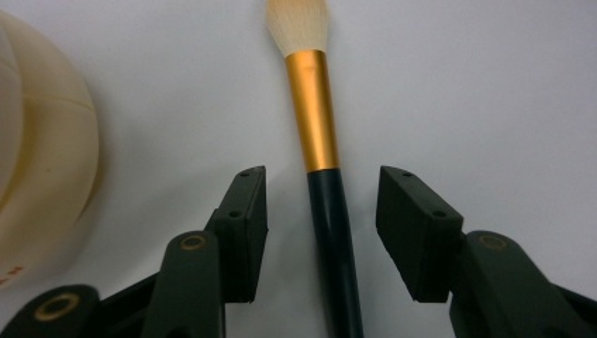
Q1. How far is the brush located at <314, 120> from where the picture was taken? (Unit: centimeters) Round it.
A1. roughly 11 cm

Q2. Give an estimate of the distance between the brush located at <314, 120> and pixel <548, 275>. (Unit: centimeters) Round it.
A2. roughly 11 cm

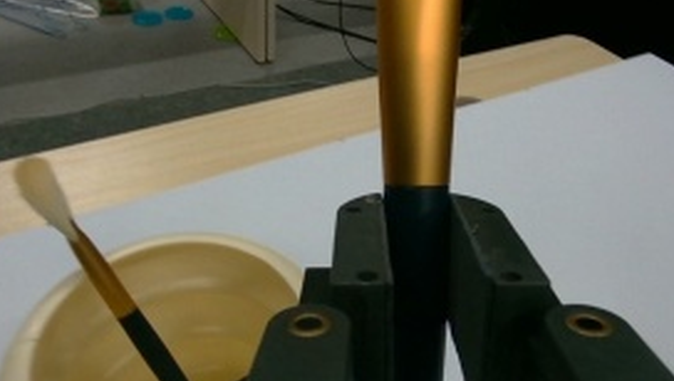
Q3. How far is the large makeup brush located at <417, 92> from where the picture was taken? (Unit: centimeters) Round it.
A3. roughly 8 cm

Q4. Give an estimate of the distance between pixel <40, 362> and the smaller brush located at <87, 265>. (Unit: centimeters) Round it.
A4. roughly 3 cm

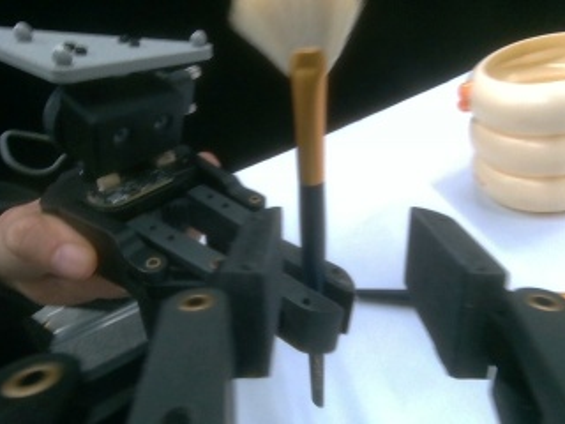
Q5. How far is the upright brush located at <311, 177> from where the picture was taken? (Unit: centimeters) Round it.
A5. roughly 9 cm

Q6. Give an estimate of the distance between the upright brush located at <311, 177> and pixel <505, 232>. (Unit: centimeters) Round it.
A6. roughly 23 cm

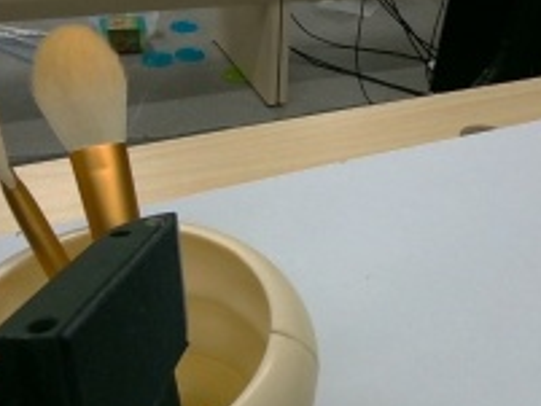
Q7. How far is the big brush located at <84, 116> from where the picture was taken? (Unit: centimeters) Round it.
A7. roughly 17 cm

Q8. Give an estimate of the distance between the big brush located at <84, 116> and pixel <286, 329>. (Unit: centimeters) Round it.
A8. roughly 8 cm

